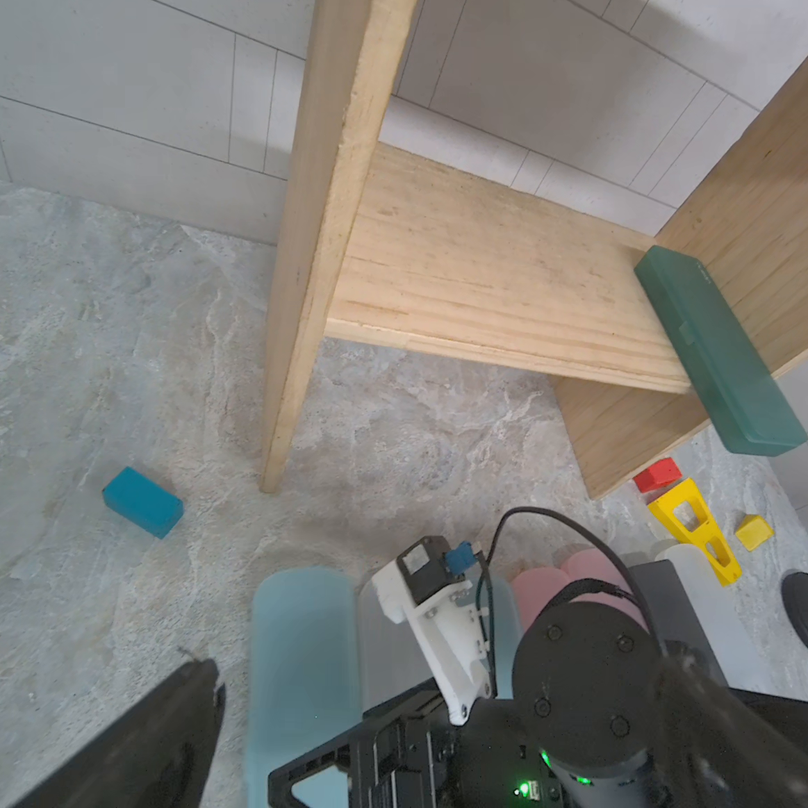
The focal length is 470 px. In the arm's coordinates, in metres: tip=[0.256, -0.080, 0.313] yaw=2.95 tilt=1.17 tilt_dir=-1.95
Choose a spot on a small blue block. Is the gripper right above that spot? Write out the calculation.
Small blue block: at (131, 493)
Where the gripper would land: (259, 766)
Gap right in the image ≈ -0.130 m
Gap up in the image ≈ 0.153 m
Image right, in the arm's axes = (cos(yaw), sin(yaw)) = (cos(2.95), sin(2.95)) = (-0.982, 0.190)
Image up, in the arm's axes = (-sin(yaw), cos(yaw)) = (-0.190, -0.982)
Move = gap right · image right + gap up · image up = -0.130 · (-0.982, 0.190) + 0.153 · (-0.190, -0.982) = (0.099, -0.175) m
Goal = tip + move = (0.256, -0.080) + (0.099, -0.175) = (0.355, -0.255) m
Distance to move = √(0.099² + (-0.175)²) = 0.201 m
Lined up (within 0.02 m)? 0.201 ≥ 0.02, so no
